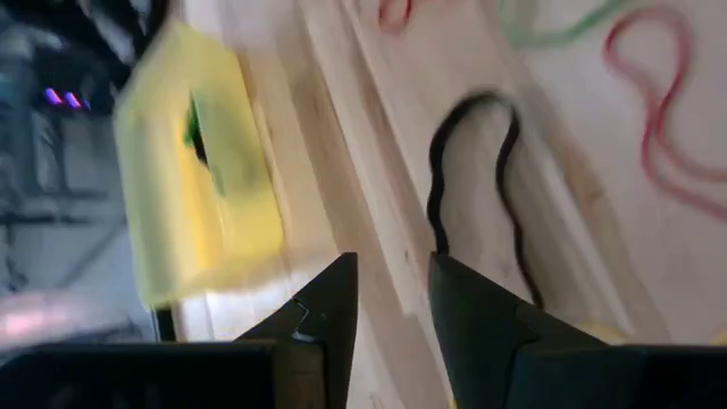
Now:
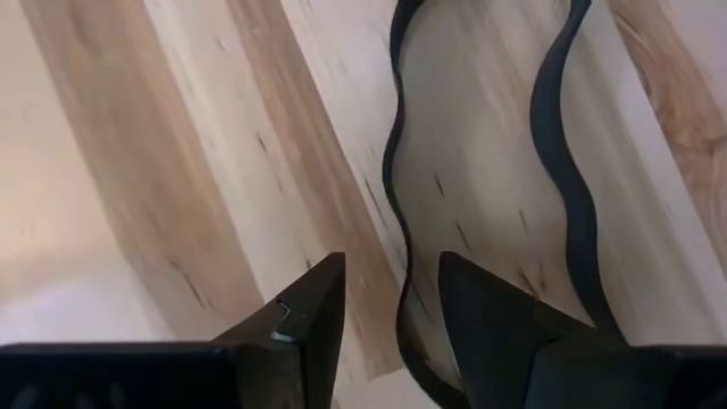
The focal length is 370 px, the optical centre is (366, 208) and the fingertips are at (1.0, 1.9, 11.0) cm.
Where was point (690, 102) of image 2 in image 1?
[580, 173]
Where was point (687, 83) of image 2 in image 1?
[579, 162]
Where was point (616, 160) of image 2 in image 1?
[544, 204]
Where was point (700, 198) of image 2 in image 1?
[588, 224]
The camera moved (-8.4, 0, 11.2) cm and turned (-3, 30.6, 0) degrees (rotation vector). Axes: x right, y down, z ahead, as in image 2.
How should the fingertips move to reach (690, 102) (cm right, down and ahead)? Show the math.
In image 1: (580, 173)
Lens distortion: small
With the camera's turn undone = (580, 173) rotated by (3, -30.6, 0) degrees = (363, 159)
Disparity in x = 363 − 690 = -327 px
Pixels from centre = 363 − 366 = -3 px
Depth = (focal length × move right − pixels from centre × move ahead) / disparity = (370 × (-8.4) − (-3) × 11.2) / (-327) = (-3108 − (-33.6)) / (-327) = -3074.4 / (-327) = 9.4 cm
Right of the camera ≈ 8.4 cm
Down from the camera ≈ -2.7 cm
Offset = (right, down, depth) − fingertips = (8.4, -2.7, 9.4) − (1.0, 1.9, 11.0) = (7.4, -4.6, -1.6) cm
Is that point where the fingertips would close? no
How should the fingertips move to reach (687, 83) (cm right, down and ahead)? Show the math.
In image 1: (579, 162)
Lens distortion: small
With the camera's turn undone = (579, 162) rotated by (3, -30.6, 0) degrees = (362, 149)
Disparity in x = 362 − 687 = -325 px
Pixels from centre = 362 − 366 = -4 px
Depth = (focal length × move right − pixels from centre × move ahead) / disparity = (370 × (-8.4) − (-4) × 11.2) / (-325) = (-3108 − (-44.8)) / (-325) = -3063.2 / (-325) = 9.4 cm
Right of the camera = (x − centre x) × depth / focal length = (687 − 366) × 9.4 / 370 = 8.2 cm
Down from the camera = (y − centre y) × depth / focal length = (83 − 208) × 9.4 / 370 = -3.2 cm
Offset = (right, down, depth) − fingertips = (8.2, -3.2, 9.4) − (1.0, 1.9, 11.0) = (7.2, -5.1, -1.6) cm
Is that point where the fingertips would close? no
